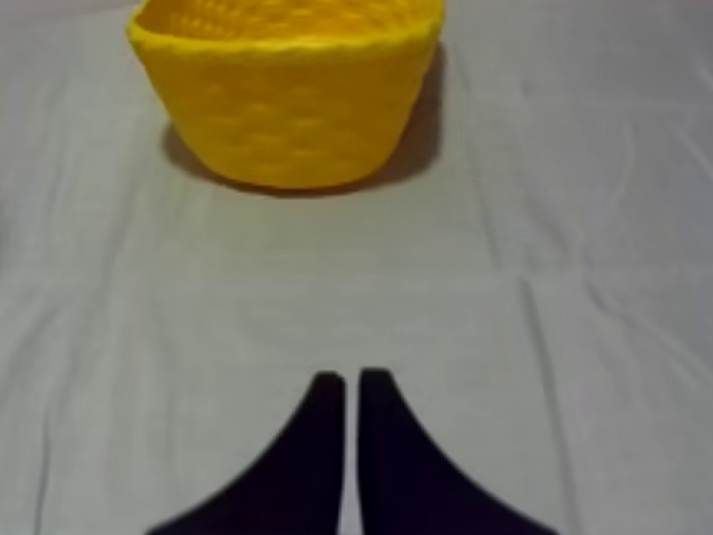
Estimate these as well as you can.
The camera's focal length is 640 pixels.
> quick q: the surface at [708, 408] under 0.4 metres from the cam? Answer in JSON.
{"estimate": true}
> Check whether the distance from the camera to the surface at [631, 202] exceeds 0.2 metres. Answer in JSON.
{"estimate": true}
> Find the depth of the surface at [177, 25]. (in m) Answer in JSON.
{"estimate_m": 0.398}
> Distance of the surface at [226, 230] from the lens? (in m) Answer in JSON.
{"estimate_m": 0.372}
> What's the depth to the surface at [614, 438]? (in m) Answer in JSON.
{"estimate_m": 0.277}
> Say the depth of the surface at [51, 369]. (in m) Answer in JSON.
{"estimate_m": 0.305}
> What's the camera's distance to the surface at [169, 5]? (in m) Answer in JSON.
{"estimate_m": 0.381}
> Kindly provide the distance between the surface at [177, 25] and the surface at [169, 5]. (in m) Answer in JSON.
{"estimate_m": 0.019}
